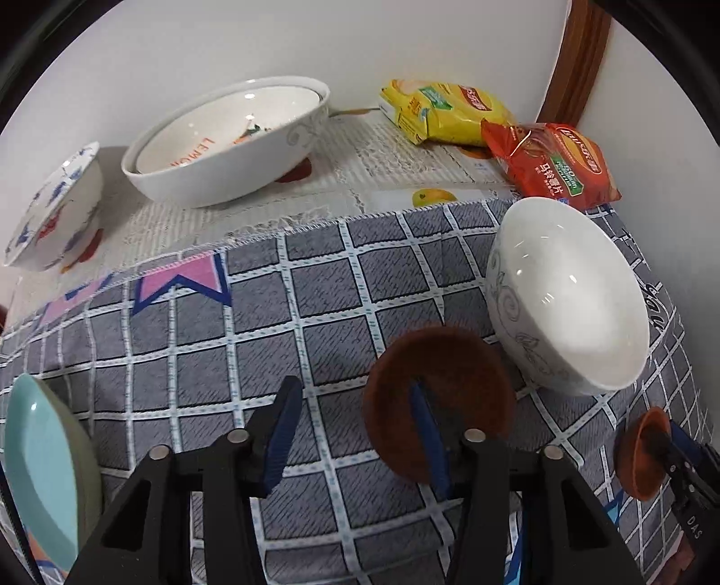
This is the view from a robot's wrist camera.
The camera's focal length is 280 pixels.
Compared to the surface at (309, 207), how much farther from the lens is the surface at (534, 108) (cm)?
14.2
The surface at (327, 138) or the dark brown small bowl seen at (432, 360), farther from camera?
surface at (327, 138)
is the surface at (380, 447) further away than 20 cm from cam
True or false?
false
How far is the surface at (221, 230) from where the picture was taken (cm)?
18.1
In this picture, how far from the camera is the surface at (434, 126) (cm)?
22.1
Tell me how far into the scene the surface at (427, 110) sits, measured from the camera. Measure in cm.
20.9
